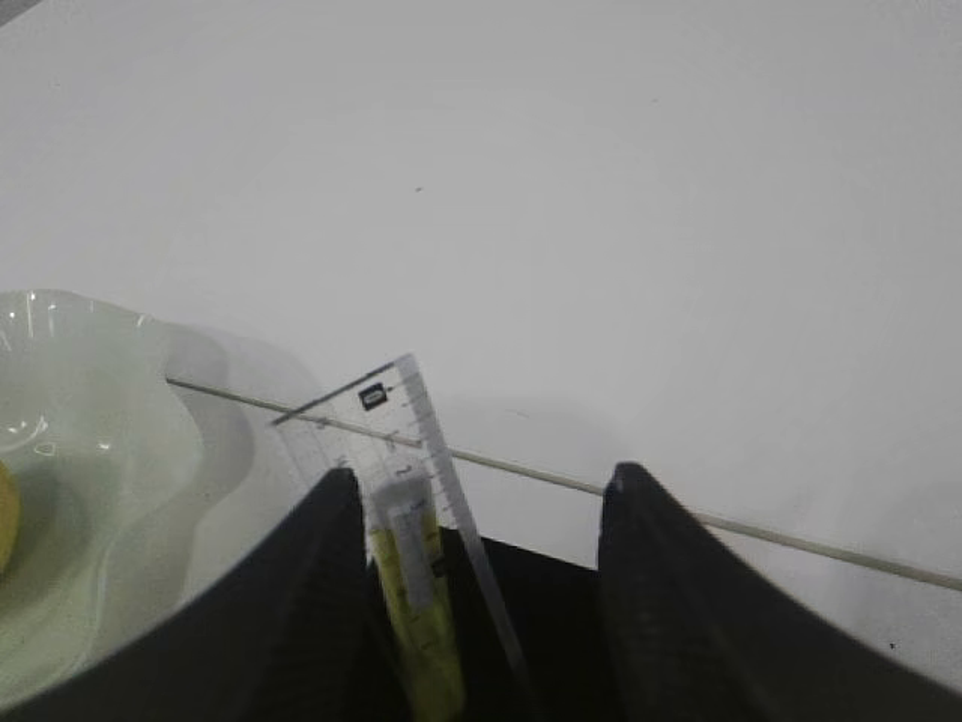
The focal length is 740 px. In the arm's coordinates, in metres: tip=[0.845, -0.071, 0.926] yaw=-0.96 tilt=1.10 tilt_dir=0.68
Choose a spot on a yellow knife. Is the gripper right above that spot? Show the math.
Yellow knife: at (418, 618)
Where the gripper would land: (509, 608)
Gap right in the image ≈ -0.022 m
Gap up in the image ≈ 0.000 m
Image right, in the arm's axes = (cos(yaw), sin(yaw)) = (cos(-0.96), sin(-0.96)) = (0.574, -0.819)
Image up, in the arm's axes = (-sin(yaw), cos(yaw)) = (0.819, 0.574)
Move = gap right × image right + gap up × image up = -0.022 × (0.574, -0.819) + 0.000 × (0.819, 0.574) = (-0.013, 0.018) m
Goal = tip + move = (0.845, -0.071) + (-0.013, 0.018) = (0.832, -0.053) m
Distance to move = √((-0.013)² + 0.018²) = 0.022 m
Lined up (within 0.02 m)? 0.022 ≥ 0.02, so no
